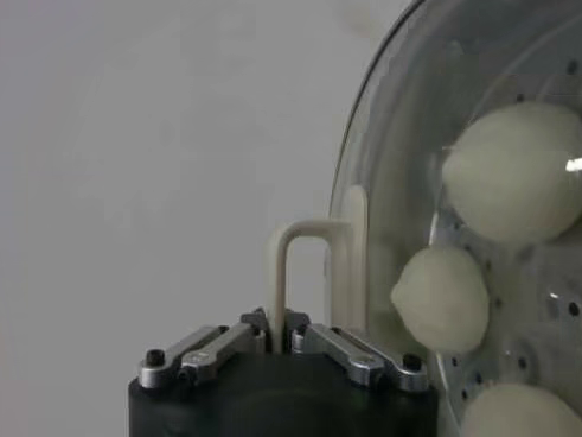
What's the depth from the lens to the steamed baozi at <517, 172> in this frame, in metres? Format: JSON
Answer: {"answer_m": 0.191}
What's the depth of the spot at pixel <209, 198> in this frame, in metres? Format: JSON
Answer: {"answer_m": 0.497}
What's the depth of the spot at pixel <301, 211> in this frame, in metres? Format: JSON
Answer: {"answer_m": 0.514}
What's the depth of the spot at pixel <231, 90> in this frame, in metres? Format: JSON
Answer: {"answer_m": 0.503}
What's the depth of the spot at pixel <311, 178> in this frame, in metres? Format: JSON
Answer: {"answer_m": 0.515}
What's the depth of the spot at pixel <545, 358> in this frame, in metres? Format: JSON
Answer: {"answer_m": 0.224}
